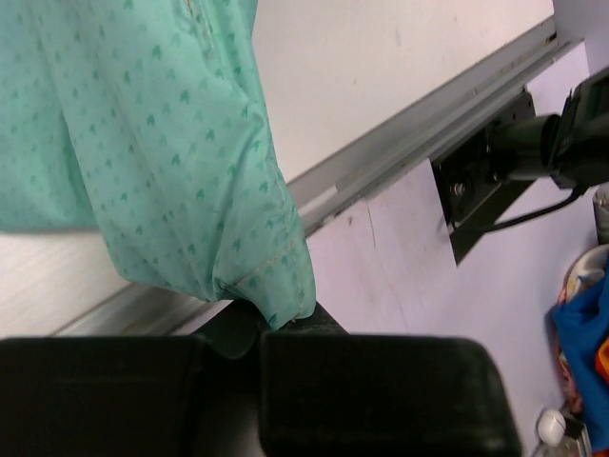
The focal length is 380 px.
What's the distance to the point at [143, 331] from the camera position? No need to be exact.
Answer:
Approximately 22 cm
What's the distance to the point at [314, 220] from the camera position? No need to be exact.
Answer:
Approximately 28 cm
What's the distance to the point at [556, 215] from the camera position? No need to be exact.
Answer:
Approximately 52 cm
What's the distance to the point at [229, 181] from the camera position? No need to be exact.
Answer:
Approximately 11 cm
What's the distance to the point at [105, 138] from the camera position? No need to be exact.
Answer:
Approximately 15 cm
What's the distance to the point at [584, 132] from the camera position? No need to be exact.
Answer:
Approximately 30 cm
